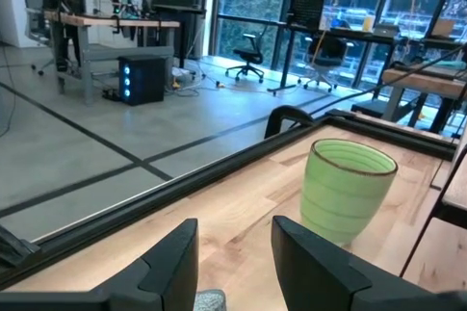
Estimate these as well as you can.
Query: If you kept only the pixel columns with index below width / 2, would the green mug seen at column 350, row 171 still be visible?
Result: No
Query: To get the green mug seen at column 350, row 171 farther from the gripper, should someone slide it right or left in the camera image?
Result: Right
